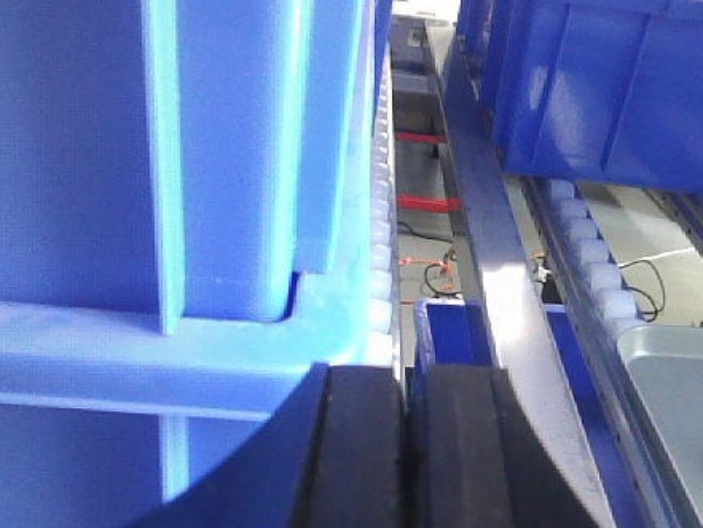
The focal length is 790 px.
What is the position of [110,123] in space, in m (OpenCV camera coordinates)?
(-0.056, -0.033, 0.187)

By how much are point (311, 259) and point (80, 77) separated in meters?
0.075

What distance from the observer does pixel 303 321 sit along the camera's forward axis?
0.678 ft

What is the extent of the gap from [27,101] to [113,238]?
0.037 m

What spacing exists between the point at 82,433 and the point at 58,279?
0.046 m

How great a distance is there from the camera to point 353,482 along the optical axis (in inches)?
3.53

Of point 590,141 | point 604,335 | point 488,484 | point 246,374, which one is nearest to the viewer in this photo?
point 488,484

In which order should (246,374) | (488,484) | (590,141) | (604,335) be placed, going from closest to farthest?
(488,484) → (246,374) → (604,335) → (590,141)

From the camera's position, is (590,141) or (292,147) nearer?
(292,147)

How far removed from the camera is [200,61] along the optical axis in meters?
0.180

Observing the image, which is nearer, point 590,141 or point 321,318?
point 321,318

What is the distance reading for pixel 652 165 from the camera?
26.55 inches

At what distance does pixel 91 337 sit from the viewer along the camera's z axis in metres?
0.199

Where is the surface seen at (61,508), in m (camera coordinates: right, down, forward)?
(-0.086, 0.073, 0.242)

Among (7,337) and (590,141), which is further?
(590,141)

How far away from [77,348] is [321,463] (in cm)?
12.0

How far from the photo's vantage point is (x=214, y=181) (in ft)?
0.637

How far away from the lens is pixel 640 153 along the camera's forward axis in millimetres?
667

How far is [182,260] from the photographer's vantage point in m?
0.201

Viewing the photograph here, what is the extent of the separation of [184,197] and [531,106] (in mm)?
518

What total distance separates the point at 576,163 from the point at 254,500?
0.639 metres

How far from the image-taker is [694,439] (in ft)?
1.361

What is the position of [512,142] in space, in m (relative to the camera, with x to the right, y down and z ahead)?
(0.143, -0.108, 0.689)
